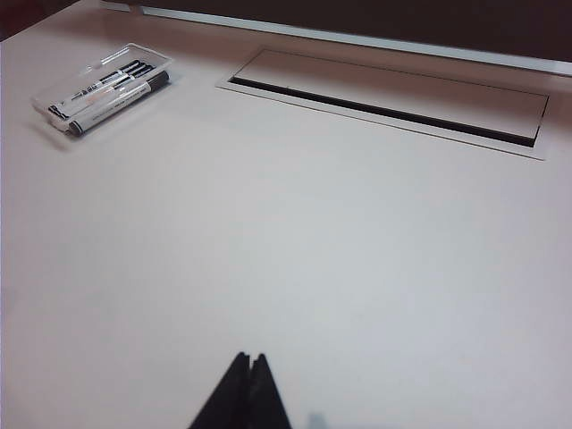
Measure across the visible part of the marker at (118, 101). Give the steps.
Actual span ≈ 14.6 cm
Endpoints: (70, 130), (166, 73)
Span in pixels = √((166 - 70)² + (130 - 73)²) = 112 px
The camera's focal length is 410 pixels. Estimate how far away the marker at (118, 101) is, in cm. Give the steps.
Depth = focal length × actual span / span in pixels = 410 × 14.6 / 112 = 53.4 cm
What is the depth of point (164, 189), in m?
0.422
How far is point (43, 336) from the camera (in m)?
0.321
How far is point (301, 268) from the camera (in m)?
0.335
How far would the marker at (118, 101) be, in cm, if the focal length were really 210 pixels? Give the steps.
Depth = focal length × actual span / span in pixels = 210 × 14.6 / 112 = 27.4 cm
